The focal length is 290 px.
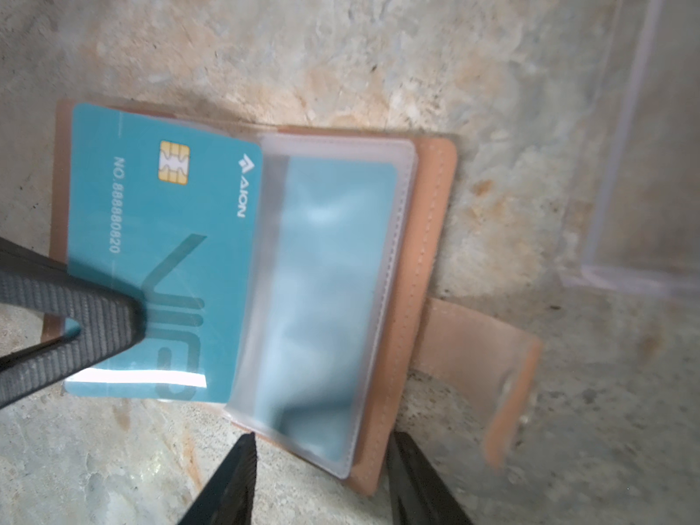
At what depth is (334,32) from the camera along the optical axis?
0.335 feet

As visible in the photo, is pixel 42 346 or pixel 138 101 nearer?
pixel 42 346

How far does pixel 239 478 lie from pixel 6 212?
197 millimetres

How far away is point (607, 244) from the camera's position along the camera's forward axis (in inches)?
3.31

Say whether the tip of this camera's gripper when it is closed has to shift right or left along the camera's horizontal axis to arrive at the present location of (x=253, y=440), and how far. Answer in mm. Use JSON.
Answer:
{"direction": "left", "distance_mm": 22}

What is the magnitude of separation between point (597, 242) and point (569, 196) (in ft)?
0.044

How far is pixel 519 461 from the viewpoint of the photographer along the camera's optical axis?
9.0cm

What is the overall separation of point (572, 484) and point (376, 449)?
56mm

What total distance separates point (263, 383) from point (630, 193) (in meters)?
0.122

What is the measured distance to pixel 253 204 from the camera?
0.097 metres

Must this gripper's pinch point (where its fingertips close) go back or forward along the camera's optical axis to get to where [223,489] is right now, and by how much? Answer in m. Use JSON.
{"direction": "back", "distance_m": 0.027}

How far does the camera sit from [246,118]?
0.110 meters

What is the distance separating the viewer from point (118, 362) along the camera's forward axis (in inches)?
3.73

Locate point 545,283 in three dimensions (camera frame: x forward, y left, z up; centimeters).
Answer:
(8.8, -5.4, -0.6)

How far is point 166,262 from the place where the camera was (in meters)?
0.094

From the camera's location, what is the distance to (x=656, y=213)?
8.2 centimetres

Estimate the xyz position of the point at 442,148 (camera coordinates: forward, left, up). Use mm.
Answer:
(92, -27, 31)

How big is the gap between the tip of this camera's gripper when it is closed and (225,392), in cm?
4.1

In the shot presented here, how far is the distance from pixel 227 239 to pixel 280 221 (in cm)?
1.9

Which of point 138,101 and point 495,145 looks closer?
point 495,145

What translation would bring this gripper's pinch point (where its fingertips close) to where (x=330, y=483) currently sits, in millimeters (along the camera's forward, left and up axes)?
(14, -1, -21)

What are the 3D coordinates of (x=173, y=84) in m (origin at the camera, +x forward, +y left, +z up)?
(0.118, 0.073, 0.068)

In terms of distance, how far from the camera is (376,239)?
0.096 meters
